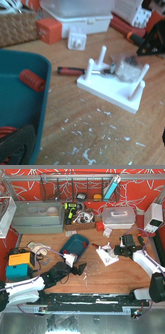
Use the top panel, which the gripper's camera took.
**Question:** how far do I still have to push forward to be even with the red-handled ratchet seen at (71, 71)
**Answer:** 9.4 in

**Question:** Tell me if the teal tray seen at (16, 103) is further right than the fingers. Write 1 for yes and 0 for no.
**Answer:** 0

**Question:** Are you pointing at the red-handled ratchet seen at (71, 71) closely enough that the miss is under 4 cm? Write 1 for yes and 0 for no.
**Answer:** 0

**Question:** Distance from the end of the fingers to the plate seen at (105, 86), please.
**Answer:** 9.4 in

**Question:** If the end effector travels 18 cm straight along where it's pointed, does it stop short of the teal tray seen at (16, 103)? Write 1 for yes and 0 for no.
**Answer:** 0

